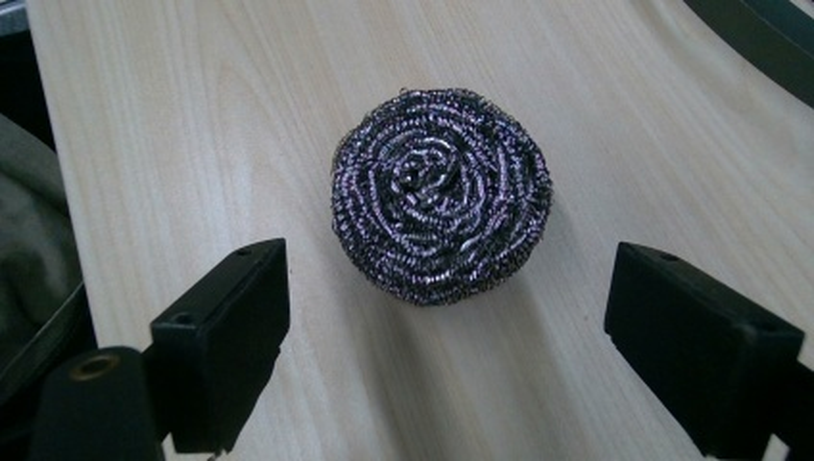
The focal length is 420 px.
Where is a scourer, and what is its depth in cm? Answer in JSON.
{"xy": [442, 193], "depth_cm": 10.2}
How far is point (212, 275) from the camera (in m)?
0.077
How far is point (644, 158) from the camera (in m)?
0.140
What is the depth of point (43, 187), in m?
0.256
